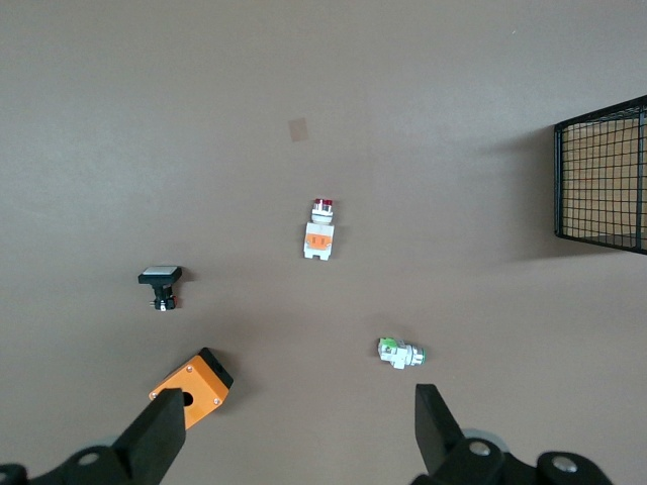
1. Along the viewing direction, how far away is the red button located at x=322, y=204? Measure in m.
0.535 m
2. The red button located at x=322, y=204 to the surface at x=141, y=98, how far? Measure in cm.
29.0 cm
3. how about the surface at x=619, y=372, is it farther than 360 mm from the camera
yes
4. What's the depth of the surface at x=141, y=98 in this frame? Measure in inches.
21.0 in
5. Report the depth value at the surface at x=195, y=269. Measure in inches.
22.4 in
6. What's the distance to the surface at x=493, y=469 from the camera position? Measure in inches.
3.8 in
